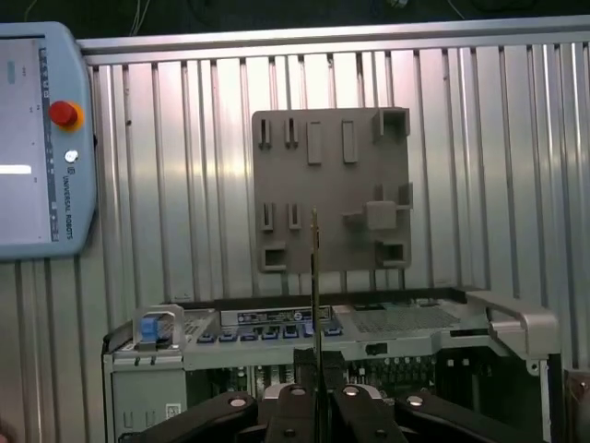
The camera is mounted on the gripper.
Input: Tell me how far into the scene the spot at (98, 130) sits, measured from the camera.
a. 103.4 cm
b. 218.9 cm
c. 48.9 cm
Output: c
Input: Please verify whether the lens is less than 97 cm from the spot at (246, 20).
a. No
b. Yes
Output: a
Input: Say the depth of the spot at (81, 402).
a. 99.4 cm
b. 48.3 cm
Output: b
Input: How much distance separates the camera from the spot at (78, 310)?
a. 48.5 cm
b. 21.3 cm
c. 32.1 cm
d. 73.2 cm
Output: a
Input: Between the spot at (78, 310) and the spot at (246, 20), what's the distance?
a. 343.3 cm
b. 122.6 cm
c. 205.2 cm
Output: b
